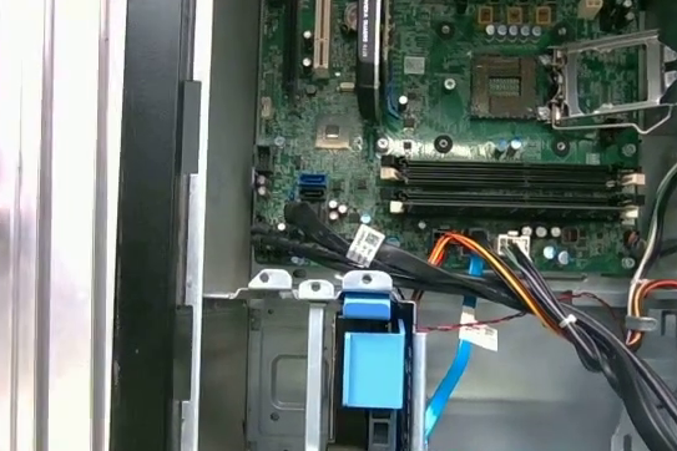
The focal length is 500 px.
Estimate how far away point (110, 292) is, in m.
0.34
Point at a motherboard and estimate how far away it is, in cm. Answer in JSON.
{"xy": [415, 105], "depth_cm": 31.7}
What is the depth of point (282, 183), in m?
0.32
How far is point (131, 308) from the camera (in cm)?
15.8
